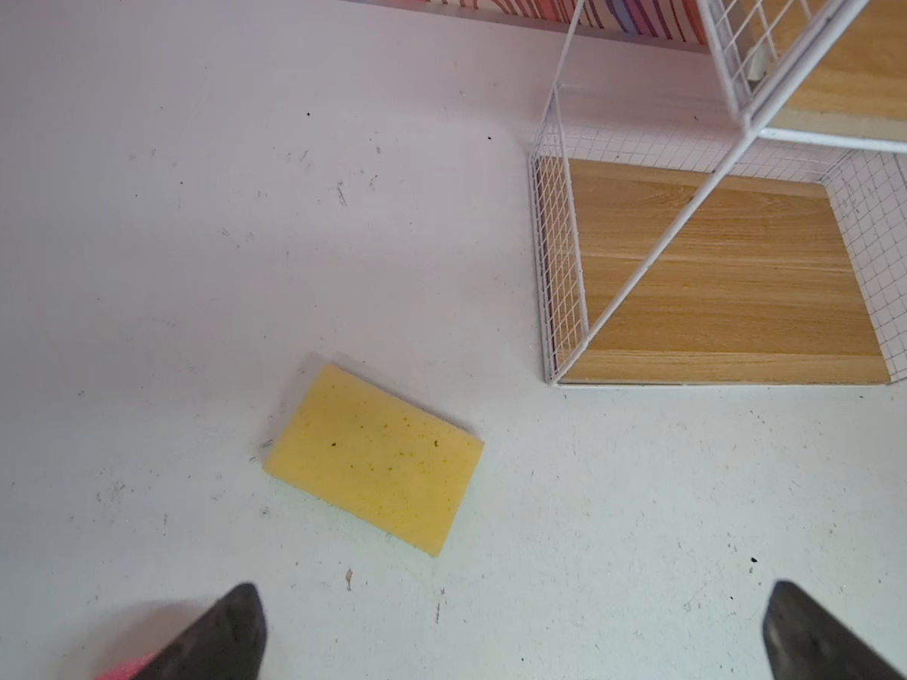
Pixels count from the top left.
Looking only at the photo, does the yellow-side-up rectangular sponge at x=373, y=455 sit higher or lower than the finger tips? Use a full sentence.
The yellow-side-up rectangular sponge at x=373, y=455 is higher in the photo.
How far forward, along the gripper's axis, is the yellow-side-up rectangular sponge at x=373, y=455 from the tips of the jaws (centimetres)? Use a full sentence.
Along the gripper's pointing direction, the yellow-side-up rectangular sponge at x=373, y=455 lies ahead of the fingertips by 18.1 cm.
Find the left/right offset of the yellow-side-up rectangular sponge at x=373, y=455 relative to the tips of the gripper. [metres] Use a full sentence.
Compared with the fingertips, the yellow-side-up rectangular sponge at x=373, y=455 sits off to the side by 0.083 m to the left.
